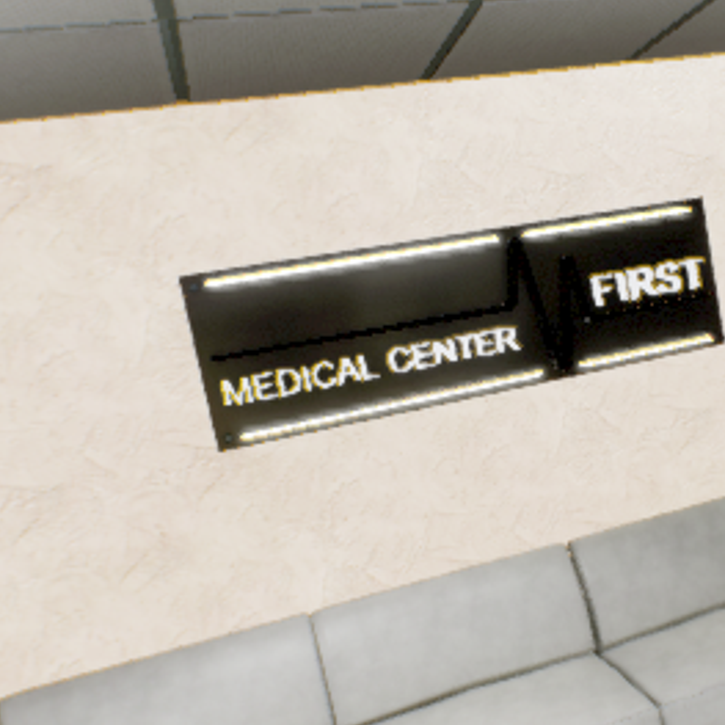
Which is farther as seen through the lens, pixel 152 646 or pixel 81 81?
pixel 152 646

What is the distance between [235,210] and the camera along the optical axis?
3972 mm

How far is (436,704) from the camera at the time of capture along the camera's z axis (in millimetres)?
3753

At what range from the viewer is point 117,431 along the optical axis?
3.92m

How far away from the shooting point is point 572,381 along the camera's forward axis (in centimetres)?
417

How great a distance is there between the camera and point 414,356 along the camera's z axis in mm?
3981

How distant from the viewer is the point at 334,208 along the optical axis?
4.02 meters

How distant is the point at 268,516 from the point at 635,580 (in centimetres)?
170

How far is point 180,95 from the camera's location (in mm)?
3791

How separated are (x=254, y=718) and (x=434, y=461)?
4.31 feet

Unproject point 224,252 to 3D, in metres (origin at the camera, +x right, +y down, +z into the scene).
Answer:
(-0.54, -0.45, 3.97)

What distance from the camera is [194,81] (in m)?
3.58

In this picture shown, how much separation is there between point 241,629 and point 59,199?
6.24 ft

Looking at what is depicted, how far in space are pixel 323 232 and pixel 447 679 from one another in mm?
2026

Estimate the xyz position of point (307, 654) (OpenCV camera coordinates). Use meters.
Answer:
(-0.21, 1.24, 3.80)

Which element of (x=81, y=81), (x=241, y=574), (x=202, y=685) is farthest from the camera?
(x=241, y=574)

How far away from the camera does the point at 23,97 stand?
139 inches

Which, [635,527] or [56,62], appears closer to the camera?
[56,62]

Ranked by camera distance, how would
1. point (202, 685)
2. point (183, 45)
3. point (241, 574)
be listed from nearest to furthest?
point (183, 45)
point (202, 685)
point (241, 574)

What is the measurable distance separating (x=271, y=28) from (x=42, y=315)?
154 centimetres

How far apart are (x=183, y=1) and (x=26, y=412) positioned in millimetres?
1840

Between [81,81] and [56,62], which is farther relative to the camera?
[81,81]

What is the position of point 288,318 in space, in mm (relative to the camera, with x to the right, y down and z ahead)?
(-283, -179, 3947)
